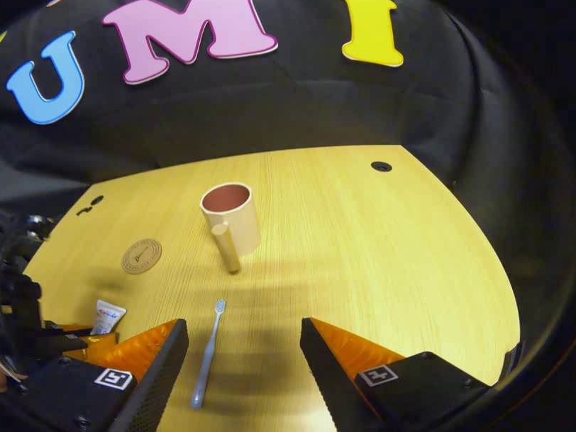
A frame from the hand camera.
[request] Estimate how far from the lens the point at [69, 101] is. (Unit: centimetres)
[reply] 30.5 cm
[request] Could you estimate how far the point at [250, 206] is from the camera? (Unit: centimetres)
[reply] 30.0 cm
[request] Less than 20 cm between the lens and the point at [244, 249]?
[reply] No
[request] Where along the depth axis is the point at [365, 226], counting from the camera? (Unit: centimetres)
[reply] 37.0 cm
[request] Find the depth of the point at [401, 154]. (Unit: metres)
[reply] 0.567 m
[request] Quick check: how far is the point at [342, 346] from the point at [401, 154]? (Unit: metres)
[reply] 0.611 m
